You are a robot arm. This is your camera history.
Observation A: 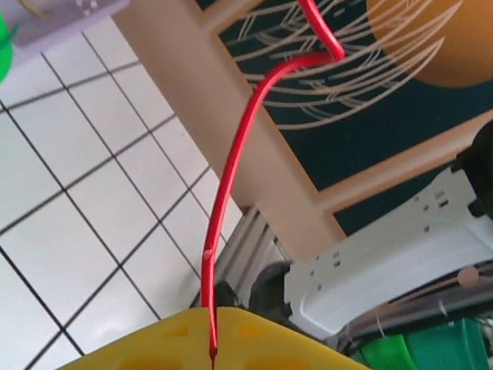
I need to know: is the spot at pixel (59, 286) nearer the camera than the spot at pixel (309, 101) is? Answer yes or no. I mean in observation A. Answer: yes
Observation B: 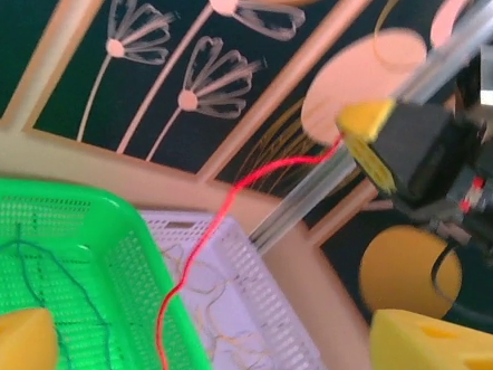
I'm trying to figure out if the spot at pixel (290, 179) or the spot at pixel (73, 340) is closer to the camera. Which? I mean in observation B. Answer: Looking at the spot at pixel (290, 179) and the spot at pixel (73, 340), the camera sits closer to the spot at pixel (73, 340).
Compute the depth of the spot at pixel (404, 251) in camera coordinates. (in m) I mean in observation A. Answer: The picture puts the spot at pixel (404, 251) at a depth of 0.352 m.
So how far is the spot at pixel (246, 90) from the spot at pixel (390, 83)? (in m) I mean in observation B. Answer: A straight line from the spot at pixel (246, 90) to the spot at pixel (390, 83) would be 0.298 m long.
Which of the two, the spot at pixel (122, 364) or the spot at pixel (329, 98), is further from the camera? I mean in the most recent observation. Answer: Of the pair the spot at pixel (122, 364) and the spot at pixel (329, 98), the one farther out is the spot at pixel (329, 98).
